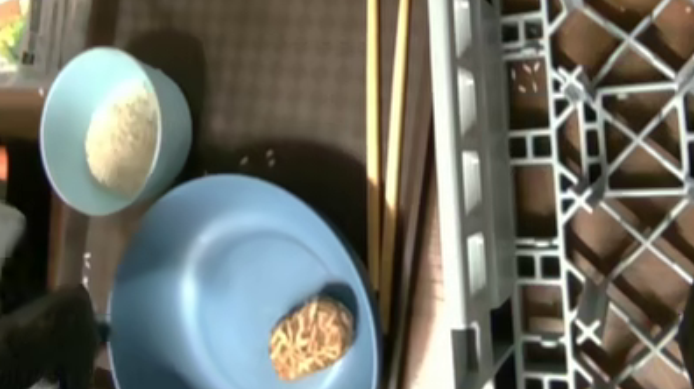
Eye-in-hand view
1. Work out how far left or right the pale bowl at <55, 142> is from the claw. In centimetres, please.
26.0 centimetres left
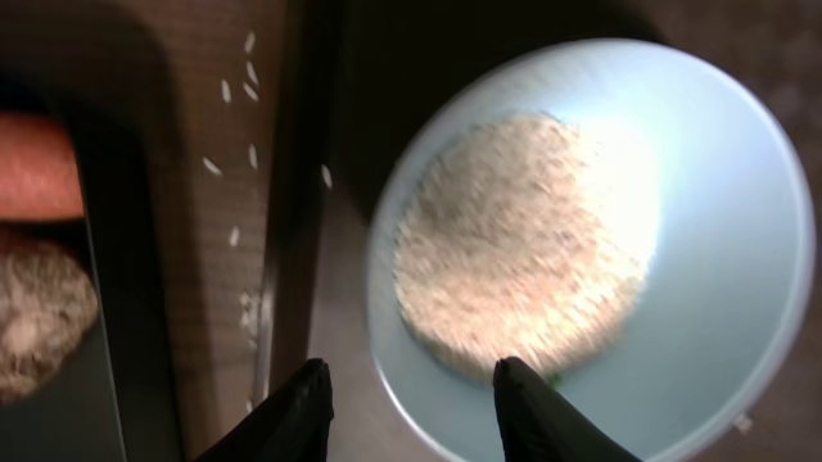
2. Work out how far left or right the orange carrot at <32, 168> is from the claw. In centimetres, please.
9.4 centimetres left
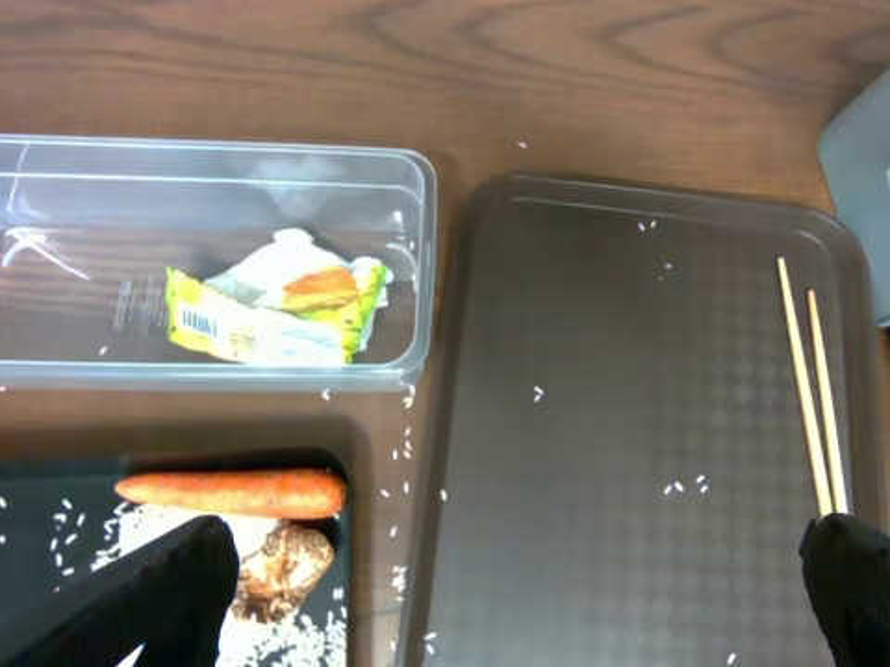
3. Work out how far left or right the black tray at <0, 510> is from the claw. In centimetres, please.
31.6 centimetres left
